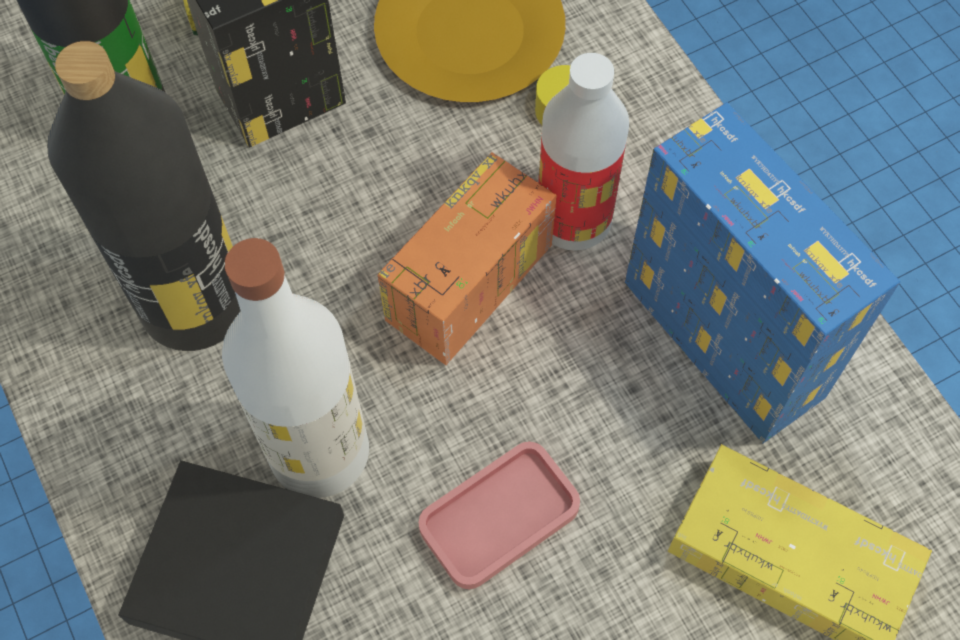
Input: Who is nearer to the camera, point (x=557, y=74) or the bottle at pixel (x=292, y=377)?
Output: bottle at pixel (x=292, y=377)
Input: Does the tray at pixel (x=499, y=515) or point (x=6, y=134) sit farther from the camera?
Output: point (x=6, y=134)
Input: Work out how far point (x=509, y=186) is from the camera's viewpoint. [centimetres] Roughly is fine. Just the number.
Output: 97
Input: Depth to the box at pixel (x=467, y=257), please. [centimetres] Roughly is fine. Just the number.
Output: 94
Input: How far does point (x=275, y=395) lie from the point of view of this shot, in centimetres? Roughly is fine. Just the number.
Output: 77
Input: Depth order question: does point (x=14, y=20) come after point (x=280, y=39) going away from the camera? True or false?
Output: True.
